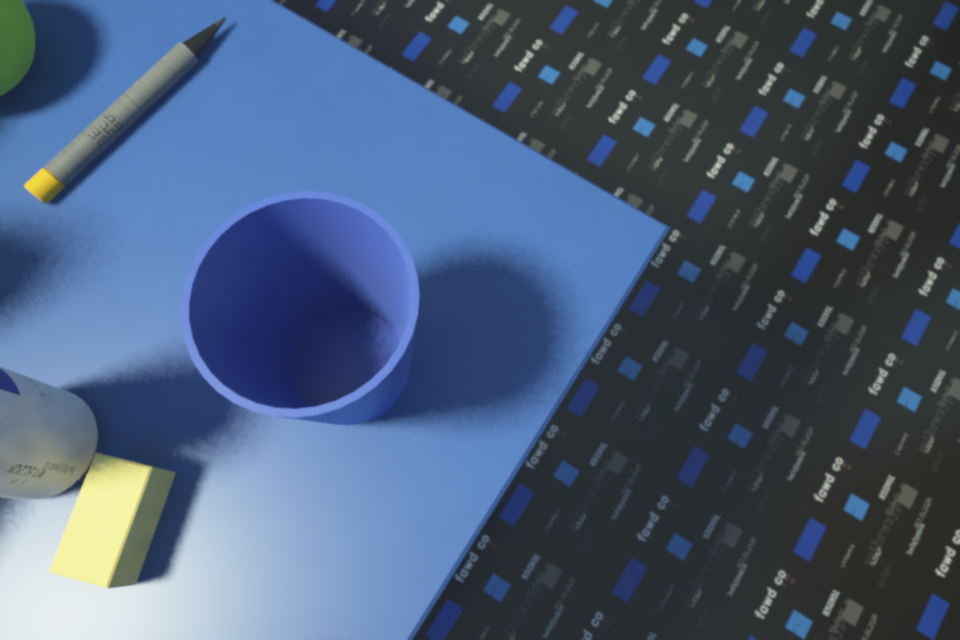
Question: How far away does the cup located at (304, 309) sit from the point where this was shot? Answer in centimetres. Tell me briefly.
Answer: Its depth is about 35.8 cm.

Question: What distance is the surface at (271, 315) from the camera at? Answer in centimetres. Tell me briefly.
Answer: Close to 33.6 cm.

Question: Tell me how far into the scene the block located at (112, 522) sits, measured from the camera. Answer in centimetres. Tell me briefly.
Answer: Roughly 32.2 cm.

